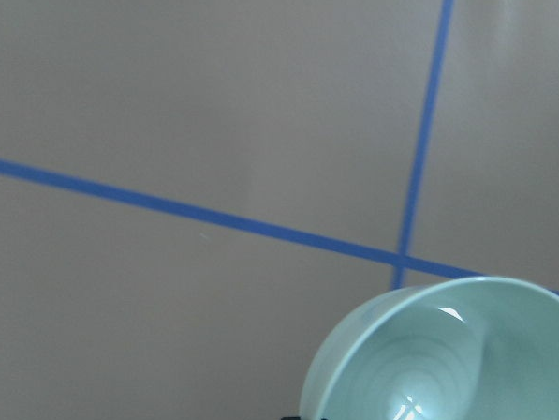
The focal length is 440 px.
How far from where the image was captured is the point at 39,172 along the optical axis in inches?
11.64

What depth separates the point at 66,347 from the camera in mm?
299

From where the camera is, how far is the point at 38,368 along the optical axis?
29.5 centimetres

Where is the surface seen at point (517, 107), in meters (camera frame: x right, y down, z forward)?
(0.206, -0.089, 0.378)

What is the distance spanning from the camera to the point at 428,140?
14.14 inches

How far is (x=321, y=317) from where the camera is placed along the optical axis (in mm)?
337

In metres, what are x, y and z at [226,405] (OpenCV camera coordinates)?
(-0.039, 0.144, 0.320)

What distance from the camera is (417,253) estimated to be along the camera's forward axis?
1.167 feet

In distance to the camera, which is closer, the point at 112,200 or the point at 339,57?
the point at 112,200

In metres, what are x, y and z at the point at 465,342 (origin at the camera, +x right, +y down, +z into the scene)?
(0.089, 0.064, 0.210)

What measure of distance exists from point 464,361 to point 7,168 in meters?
0.302

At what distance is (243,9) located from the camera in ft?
1.075

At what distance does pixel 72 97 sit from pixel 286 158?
0.519 feet

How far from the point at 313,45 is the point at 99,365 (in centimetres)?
28.3

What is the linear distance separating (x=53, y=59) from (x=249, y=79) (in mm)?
137

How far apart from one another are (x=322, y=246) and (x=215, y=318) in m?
0.097

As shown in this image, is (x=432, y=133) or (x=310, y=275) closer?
(x=310, y=275)

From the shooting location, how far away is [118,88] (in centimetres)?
30.7

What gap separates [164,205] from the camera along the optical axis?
1.027 feet

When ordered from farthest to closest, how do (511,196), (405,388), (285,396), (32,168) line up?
(511,196)
(285,396)
(32,168)
(405,388)

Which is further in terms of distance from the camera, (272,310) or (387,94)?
(387,94)

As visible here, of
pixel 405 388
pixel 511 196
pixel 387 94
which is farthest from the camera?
pixel 511 196

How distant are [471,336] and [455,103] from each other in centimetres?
22.2
